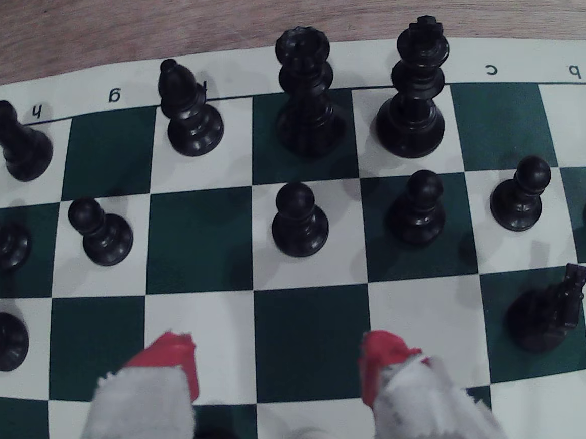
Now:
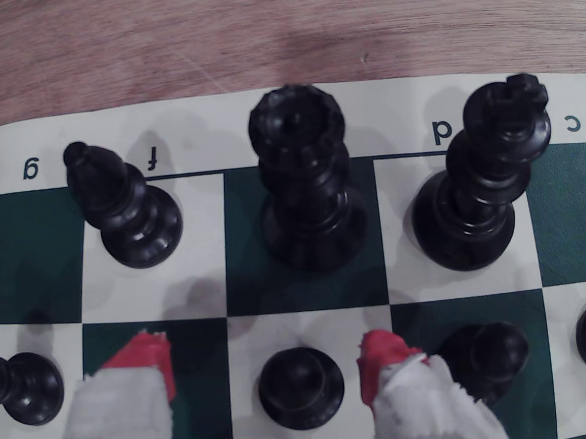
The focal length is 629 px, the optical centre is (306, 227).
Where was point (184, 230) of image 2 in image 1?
[224, 134]
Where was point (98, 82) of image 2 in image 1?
[163, 40]
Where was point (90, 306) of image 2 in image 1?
[156, 182]
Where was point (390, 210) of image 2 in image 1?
[361, 120]
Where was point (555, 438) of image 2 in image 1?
[476, 272]
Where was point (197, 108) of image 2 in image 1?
[235, 57]
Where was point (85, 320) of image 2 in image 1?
[152, 191]
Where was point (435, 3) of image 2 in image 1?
out of view
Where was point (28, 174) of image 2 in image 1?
[112, 99]
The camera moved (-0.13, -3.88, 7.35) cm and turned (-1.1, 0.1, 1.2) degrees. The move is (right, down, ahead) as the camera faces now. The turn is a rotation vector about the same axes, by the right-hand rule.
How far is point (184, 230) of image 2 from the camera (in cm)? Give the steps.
In image 1: (224, 134)
Lens distortion: small
Corrected for the turn = (224, 134) rotated by (1.1, -0.1, -1.2) degrees = (221, 123)
Shift in y = 123 - 230 = -107 px
Pixels from centre = 123 - 227 = -104 px
Depth = (focal length · move down - pixels from centre · move ahead) / shift = (629 · (-3.88) - (-104) · 7.35) / (-107) = (-2440.52 - (-764.4)) / (-107) = -1676.12 / (-107) = 15.7 cm
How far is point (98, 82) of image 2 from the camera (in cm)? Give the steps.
In image 1: (163, 40)
Lens distortion: too large to triangulate
Depth ≈ 16.7 cm
